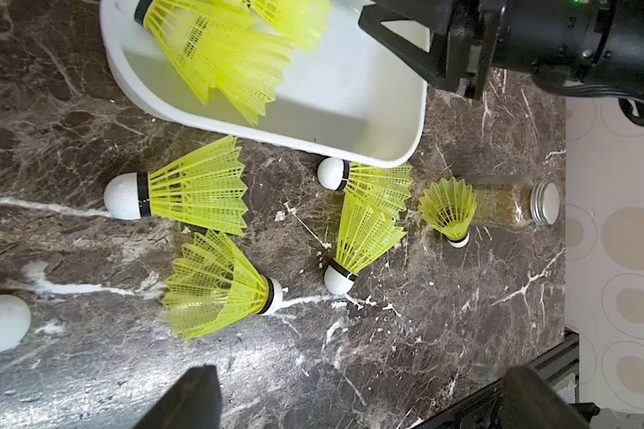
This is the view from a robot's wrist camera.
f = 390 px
- gripper advance to level with the outlying shuttlecock at pixel (x=216, y=288): 14.7 centimeters.
- the outlying shuttlecock at pixel (x=216, y=288) lateral offset: Left: 10.1 centimeters.
